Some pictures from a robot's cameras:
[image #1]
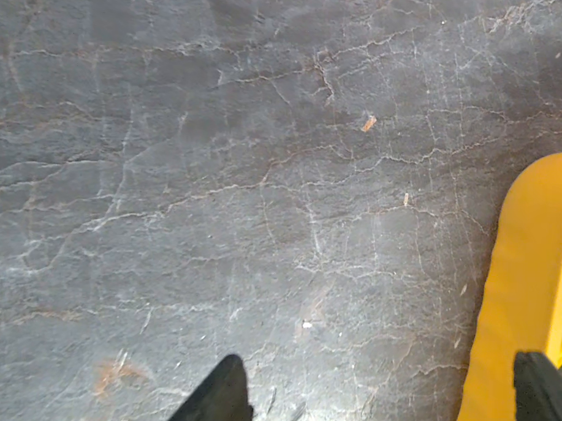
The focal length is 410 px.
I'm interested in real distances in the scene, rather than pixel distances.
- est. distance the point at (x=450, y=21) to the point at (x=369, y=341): 0.153 metres.
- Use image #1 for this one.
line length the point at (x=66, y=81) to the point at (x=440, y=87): 0.160 metres.
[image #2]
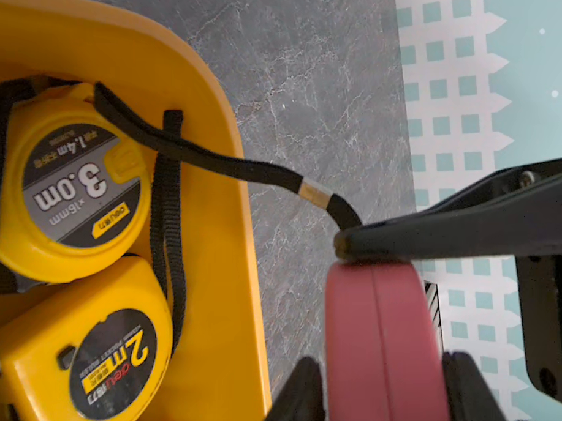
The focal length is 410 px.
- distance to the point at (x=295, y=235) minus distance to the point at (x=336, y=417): 0.258 metres.
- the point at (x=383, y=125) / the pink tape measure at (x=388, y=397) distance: 0.473 metres.
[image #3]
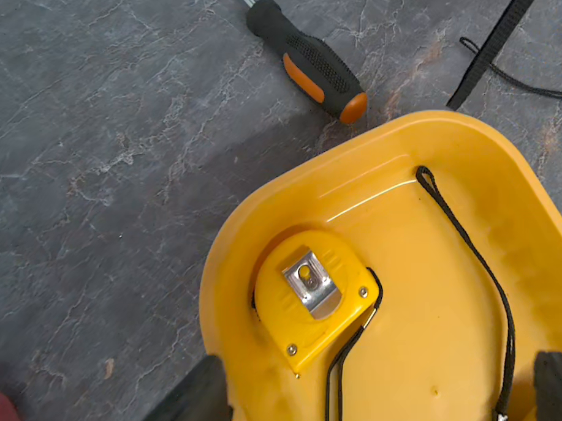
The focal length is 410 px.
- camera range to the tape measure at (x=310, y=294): 0.218 metres.
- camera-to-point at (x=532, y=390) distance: 0.215 metres.
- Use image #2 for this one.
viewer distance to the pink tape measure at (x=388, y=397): 0.083 metres.
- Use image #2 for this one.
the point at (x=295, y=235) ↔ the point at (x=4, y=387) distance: 0.211 metres.
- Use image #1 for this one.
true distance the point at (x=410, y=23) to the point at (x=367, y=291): 0.124 metres.
